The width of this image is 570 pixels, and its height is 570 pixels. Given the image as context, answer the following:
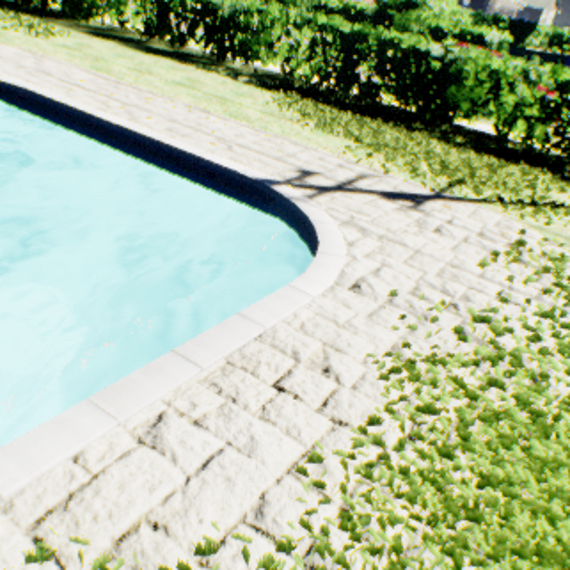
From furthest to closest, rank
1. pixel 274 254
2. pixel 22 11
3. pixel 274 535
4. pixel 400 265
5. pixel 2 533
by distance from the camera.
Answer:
pixel 22 11 > pixel 274 254 > pixel 400 265 > pixel 274 535 > pixel 2 533

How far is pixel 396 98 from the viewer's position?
14.4 meters

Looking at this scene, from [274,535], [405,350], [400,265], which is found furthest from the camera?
[400,265]

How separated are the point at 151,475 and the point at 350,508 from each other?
1.20m

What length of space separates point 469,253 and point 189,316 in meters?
4.92

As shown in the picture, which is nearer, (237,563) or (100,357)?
(237,563)

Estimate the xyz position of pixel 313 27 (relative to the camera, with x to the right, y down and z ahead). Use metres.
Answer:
(0.68, -6.60, 15.26)

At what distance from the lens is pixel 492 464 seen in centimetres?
392

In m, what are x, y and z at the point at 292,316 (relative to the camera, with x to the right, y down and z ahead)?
(0.05, 0.31, 5.16)

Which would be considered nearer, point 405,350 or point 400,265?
point 405,350

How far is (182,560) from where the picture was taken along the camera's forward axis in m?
2.73

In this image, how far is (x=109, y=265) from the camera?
10791mm

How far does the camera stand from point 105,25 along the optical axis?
65.0 feet

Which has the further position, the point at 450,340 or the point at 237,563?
the point at 450,340

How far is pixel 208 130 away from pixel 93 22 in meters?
12.8

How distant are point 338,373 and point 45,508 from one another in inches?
94.7

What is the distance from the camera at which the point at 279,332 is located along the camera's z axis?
4883 millimetres

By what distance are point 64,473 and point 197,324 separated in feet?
22.5

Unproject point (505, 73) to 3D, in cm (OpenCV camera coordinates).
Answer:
(480, -459, 1319)

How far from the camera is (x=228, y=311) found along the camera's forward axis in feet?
31.0

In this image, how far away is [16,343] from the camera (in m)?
8.53

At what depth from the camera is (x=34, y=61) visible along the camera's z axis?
12845 mm

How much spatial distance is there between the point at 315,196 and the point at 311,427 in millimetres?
4897
